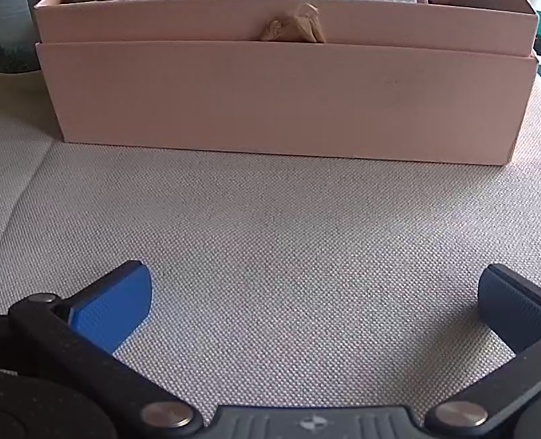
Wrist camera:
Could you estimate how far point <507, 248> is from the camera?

16.6 cm.

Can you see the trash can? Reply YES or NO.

NO.

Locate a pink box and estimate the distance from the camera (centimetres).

<287, 93>, 18.6 cm

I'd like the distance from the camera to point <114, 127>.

21.0 cm.

